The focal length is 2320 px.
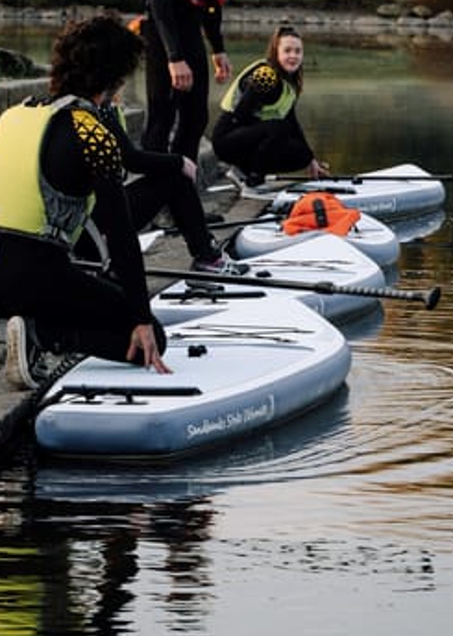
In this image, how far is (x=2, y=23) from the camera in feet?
171

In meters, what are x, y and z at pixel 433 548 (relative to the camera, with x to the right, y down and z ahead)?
(0.61, 0.67, 6.79)

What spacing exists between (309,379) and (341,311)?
7.56ft

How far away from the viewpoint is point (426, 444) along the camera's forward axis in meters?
8.16

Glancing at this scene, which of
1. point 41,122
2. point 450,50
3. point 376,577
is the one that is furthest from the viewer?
point 450,50

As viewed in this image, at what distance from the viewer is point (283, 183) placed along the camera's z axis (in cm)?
1583

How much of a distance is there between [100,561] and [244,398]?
156 cm

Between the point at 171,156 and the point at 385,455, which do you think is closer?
the point at 385,455

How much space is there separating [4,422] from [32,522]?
946mm

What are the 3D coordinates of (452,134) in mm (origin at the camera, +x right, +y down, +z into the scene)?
(2209, -1801, 22633)

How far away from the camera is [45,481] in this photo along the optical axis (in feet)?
25.0

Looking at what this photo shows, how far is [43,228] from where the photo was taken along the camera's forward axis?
788 cm

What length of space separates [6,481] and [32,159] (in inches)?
42.3

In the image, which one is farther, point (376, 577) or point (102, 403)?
point (102, 403)

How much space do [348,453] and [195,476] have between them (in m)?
0.63

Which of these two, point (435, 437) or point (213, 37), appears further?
point (213, 37)

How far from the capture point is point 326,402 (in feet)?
29.2

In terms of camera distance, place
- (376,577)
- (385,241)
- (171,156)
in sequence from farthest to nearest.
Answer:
(385,241), (171,156), (376,577)

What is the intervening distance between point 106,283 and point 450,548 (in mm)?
1820

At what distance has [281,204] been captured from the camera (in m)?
14.4

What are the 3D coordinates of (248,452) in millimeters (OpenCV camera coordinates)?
(77, 467, 8090)

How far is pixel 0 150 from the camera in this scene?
780 cm

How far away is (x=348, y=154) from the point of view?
20.0 m
